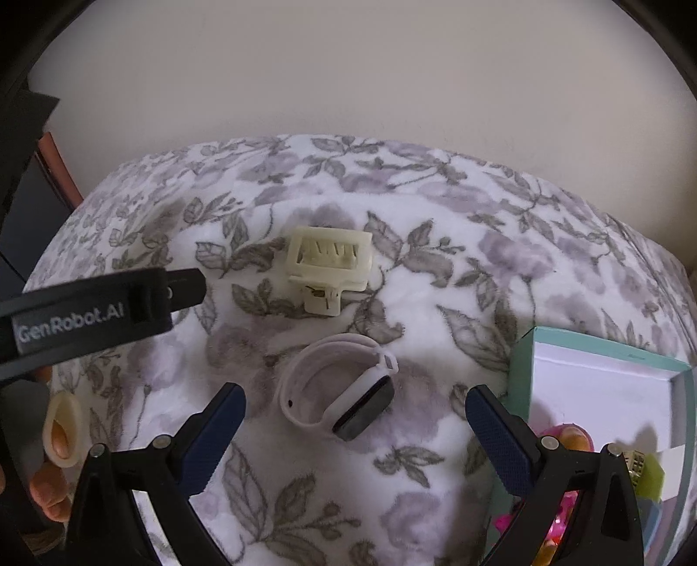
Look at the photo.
- What distance is there between pixel (303, 321) and pixel (329, 466) in inches? Tell me briefly.
- roughly 3.4 inches
- What distance is there between pixel (234, 112) and pixel (579, 308) in inches? Tell me briefly.
- roughly 19.7 inches
- What distance is there between pixel (286, 409) and pixel (509, 426) in inches? Tell me briefly.
- roughly 3.9 inches
- pixel (286, 409) further than 9.4 inches from cam
- no
